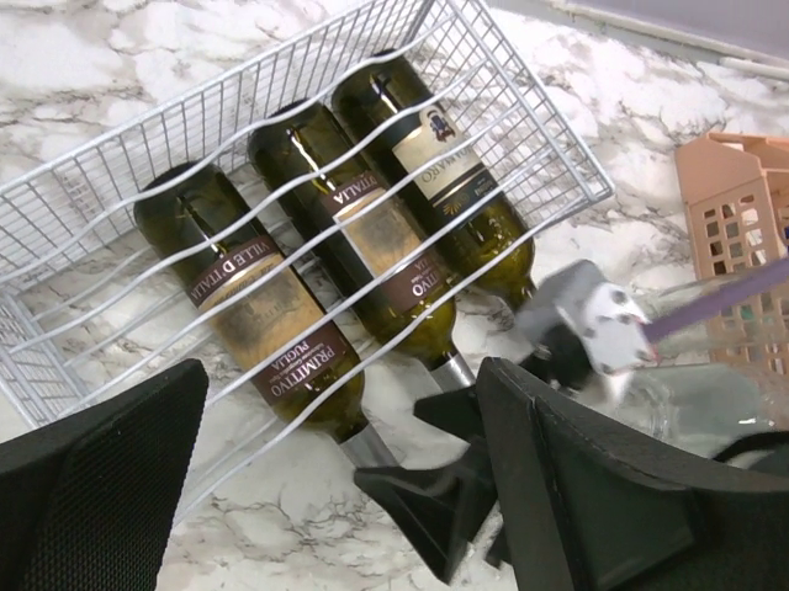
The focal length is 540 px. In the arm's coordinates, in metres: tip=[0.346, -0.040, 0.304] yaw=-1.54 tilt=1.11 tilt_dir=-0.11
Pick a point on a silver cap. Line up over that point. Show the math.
Silver cap: pixel (364, 448)
Spot straight below the gripper: (265, 399)
Offset right in the image ≈ 0.071 m
Offset up in the image ≈ -0.033 m
Image right, in the arm's axes = (cos(yaw), sin(yaw)) = (cos(-1.54), sin(-1.54)) = (0.031, -1.000)
Image up, in the arm's axes = (-sin(yaw), cos(yaw)) = (1.000, 0.031)
Move = offset right · image right + offset up · image up = 0.071 · (0.031, -1.000) + (-0.033) · (1.000, 0.031) = (-0.031, -0.072) m
Target = tip + move = (0.346, -0.040) + (-0.031, -0.072) = (0.315, -0.112) m
Distance to move = √((-0.031)² + (-0.072)²) = 0.078 m
Lined up before the move (within 0.02 m)? 0.078 ≥ 0.02, so no
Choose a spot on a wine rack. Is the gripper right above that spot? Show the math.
Wine rack: pixel (69, 313)
Spot straight below the gripper: (265, 399)
Offset right in the image ≈ -0.142 m
Offset up in the image ≈ 0.065 m
Image right, in the arm's axes = (cos(yaw), sin(yaw)) = (cos(-1.54), sin(-1.54)) = (0.031, -1.000)
Image up, in the arm's axes = (-sin(yaw), cos(yaw)) = (1.000, 0.031)
Move = offset right · image right + offset up · image up = -0.142 · (0.031, -1.000) + 0.065 · (1.000, 0.031) = (0.061, 0.144) m
Target = tip + move = (0.346, -0.040) + (0.061, 0.144) = (0.407, 0.104) m
Distance to move = √(0.061² + 0.144²) = 0.156 m
Lined up (within 0.02 m)? 0.156 ≥ 0.02, so no
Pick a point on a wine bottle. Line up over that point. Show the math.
Wine bottle: pixel (200, 206)
Spot straight below the gripper: (265, 399)
Offset right in the image ≈ -0.049 m
Offset up in the image ≈ 0.126 m
Image right, in the arm's axes = (cos(yaw), sin(yaw)) = (cos(-1.54), sin(-1.54)) = (0.031, -1.000)
Image up, in the arm's axes = (-sin(yaw), cos(yaw)) = (1.000, 0.031)
Move = offset right · image right + offset up · image up = -0.049 · (0.031, -1.000) + 0.126 · (1.000, 0.031) = (0.124, 0.053) m
Target = tip + move = (0.346, -0.040) + (0.124, 0.053) = (0.470, 0.013) m
Distance to move = √(0.124² + 0.053²) = 0.135 m
Lined up before the move (within 0.02 m)? 0.135 ≥ 0.02, so no
